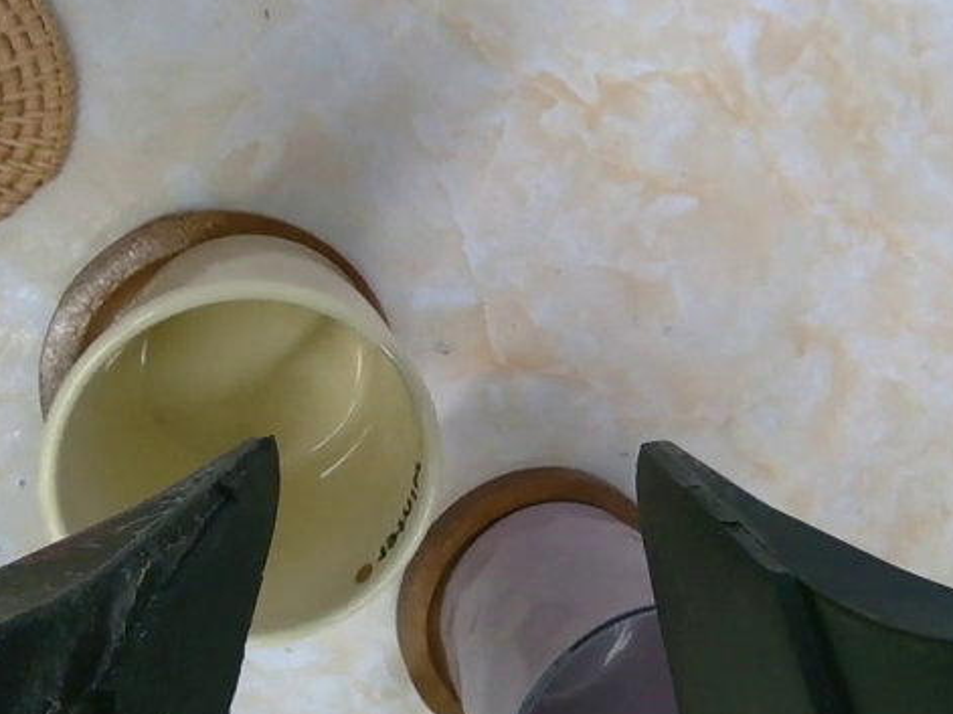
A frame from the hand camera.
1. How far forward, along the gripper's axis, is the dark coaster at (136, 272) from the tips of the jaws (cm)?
8.7
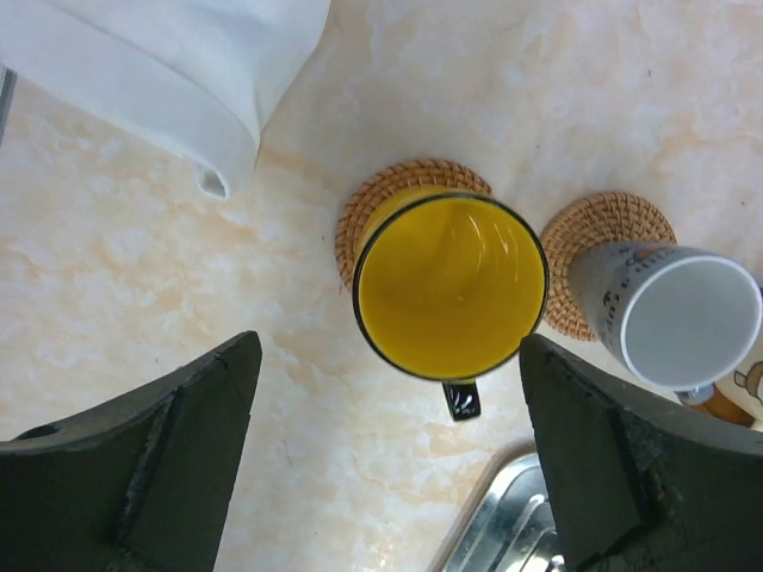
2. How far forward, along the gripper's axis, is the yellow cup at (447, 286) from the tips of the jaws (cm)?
10.7
